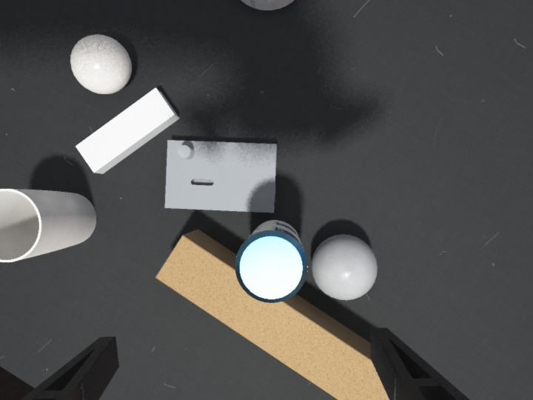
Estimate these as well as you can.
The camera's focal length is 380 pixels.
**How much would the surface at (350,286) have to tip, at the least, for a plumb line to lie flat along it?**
66 deg

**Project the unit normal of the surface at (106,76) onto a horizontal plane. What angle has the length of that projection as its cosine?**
39 deg

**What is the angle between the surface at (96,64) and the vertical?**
67 deg

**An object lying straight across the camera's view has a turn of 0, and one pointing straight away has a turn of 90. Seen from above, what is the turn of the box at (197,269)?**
33 deg

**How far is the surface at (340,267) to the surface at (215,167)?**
6.3 in

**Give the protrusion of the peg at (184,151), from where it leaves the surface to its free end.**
0.6 in

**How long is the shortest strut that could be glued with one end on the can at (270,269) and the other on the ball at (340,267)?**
0.5 in

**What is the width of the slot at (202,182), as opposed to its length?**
0.2 in

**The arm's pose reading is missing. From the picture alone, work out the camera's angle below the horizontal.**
87 deg

